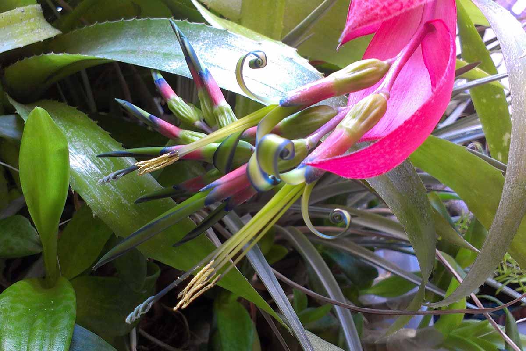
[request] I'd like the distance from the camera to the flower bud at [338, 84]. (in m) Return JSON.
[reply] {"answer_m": 0.163}
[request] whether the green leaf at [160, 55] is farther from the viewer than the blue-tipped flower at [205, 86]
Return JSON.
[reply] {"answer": true}
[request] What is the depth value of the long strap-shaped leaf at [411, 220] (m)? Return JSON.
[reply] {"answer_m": 0.199}
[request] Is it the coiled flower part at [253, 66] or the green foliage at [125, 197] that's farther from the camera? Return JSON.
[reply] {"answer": "green foliage"}
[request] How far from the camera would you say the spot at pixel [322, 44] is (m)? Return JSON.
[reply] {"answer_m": 0.296}
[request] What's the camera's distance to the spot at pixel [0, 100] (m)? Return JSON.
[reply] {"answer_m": 0.254}
